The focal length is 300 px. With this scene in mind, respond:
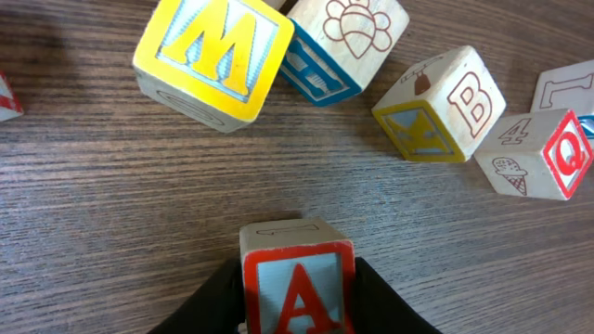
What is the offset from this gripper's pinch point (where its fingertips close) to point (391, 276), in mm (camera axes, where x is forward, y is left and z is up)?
(36, -41, -14)

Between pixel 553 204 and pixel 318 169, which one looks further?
pixel 553 204

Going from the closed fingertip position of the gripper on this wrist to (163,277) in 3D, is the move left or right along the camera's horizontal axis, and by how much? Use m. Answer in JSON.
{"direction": "left", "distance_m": 0.042}

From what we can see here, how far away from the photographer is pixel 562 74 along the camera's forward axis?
5.95 inches

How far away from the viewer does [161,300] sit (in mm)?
95

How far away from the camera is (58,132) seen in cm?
8.3

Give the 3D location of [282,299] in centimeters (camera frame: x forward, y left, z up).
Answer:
(7.7, 0.4, -3.3)

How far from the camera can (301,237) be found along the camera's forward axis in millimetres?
85

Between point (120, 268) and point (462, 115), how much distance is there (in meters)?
0.120

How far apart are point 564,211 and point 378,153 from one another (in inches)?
5.73

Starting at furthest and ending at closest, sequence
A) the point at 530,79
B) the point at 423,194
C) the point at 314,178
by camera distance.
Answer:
the point at 530,79
the point at 423,194
the point at 314,178

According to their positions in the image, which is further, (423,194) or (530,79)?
(530,79)

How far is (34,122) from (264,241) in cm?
7.1

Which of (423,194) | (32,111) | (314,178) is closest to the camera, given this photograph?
(32,111)

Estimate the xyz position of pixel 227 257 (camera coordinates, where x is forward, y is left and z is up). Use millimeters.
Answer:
(103, 24, -31)

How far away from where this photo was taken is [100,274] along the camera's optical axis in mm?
88

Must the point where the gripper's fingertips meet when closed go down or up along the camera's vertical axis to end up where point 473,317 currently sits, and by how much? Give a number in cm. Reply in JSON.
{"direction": "down", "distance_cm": 4.3}

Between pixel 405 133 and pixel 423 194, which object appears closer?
pixel 405 133

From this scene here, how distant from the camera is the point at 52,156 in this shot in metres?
0.083

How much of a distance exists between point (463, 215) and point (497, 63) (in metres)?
0.081

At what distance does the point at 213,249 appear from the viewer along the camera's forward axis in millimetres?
101

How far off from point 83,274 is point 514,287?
0.663ft

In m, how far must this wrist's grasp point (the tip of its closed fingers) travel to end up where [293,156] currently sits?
0.041

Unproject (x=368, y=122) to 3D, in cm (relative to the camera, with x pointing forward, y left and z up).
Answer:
(12.4, -2.9, 1.9)

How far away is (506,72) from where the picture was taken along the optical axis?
0.519 ft

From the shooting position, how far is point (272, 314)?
0.076 metres

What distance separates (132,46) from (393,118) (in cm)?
9.1
